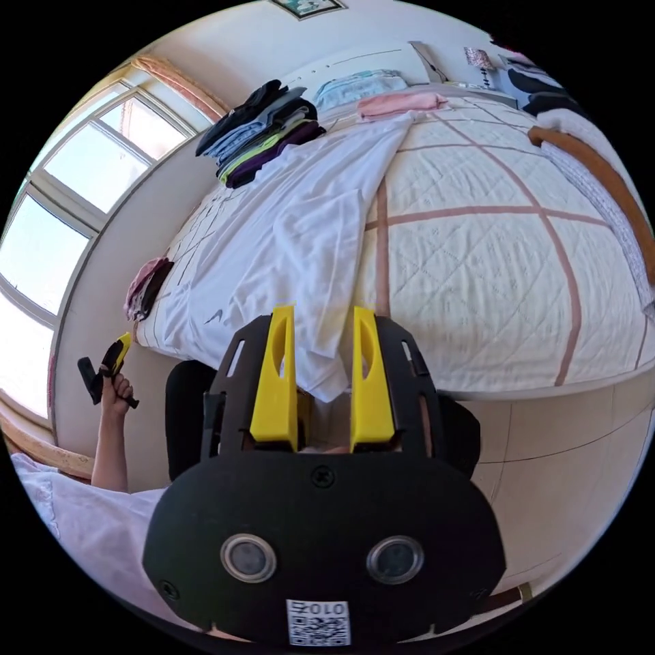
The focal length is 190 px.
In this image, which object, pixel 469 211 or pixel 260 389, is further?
pixel 469 211

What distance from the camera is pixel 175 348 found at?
1.365 feet

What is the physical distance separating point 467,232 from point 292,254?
184mm

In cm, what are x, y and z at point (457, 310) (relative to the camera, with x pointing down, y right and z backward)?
(-1.7, 9.7, -12.2)

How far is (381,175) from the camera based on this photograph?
194mm

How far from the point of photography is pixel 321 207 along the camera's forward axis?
0.22m

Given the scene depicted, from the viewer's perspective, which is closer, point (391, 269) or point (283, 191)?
point (391, 269)

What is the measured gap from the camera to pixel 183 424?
30.6 centimetres

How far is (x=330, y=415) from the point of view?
69.1cm

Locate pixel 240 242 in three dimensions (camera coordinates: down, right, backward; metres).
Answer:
(-0.159, -0.150, -0.292)

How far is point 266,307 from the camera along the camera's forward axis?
20.8cm

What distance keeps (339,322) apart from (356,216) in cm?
12.3

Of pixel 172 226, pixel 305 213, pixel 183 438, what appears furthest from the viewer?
pixel 172 226

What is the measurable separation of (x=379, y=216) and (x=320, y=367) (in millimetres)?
163

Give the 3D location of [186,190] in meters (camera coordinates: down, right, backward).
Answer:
(-1.048, -1.022, -0.925)

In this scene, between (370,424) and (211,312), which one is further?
(211,312)

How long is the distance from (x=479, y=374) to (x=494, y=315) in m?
0.05

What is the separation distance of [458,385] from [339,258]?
0.519 feet

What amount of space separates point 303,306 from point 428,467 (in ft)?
0.53

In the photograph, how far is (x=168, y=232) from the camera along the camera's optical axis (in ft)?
2.93

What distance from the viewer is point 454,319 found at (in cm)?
12.3

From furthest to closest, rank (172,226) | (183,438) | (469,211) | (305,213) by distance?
(172,226) > (183,438) > (305,213) > (469,211)

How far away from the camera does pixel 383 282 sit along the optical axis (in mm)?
153
